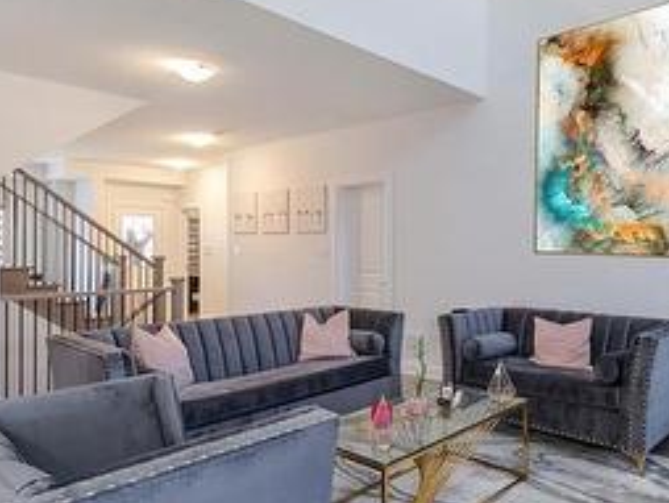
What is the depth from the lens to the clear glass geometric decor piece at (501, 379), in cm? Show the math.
Edges: (500, 361), (500, 401)
Real size across the view ≈ 21.0 cm
Size in pixels = 401 - 361 = 40 px
Focal length ≈ 580 px
Depth = focal length × real size / size in pixels = 580 × 21.0 / 40 = 304.5 cm
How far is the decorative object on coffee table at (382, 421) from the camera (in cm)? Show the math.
Edges: (381, 397), (381, 451)
Real size across the view ≈ 24.4 cm
Size in pixels = 451 - 397 = 54 px
Depth = focal length × real size / size in pixels = 580 × 24.4 / 54 = 262.1 cm
